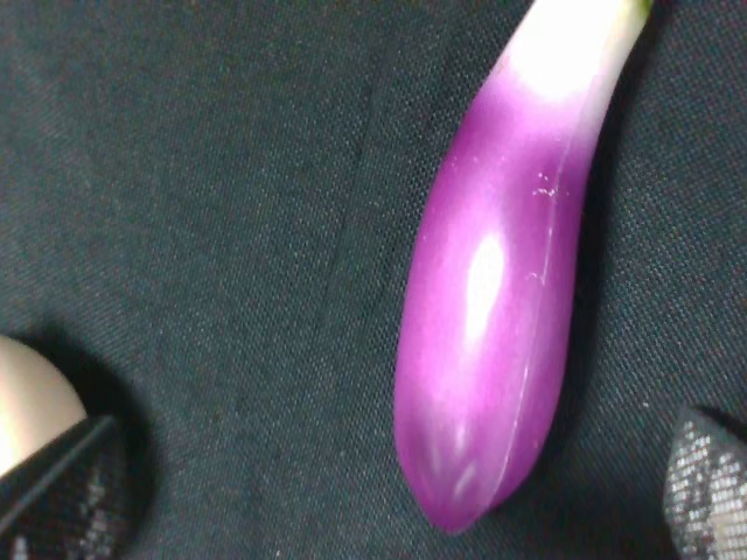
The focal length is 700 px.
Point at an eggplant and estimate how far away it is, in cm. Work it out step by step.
Position in the image: (502, 292)
Opposite edges: (415, 237), (576, 274)
Apparent size = √((576 - 415)² + (274 - 237)²) = 165 px
True size ≈ 4.6 cm
Distance from the camera = focal length · true size / apparent size = 700 · 4.6 / 165 = 19.5 cm
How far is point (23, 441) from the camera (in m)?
0.214
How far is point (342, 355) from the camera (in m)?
0.242
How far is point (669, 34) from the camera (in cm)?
21.9
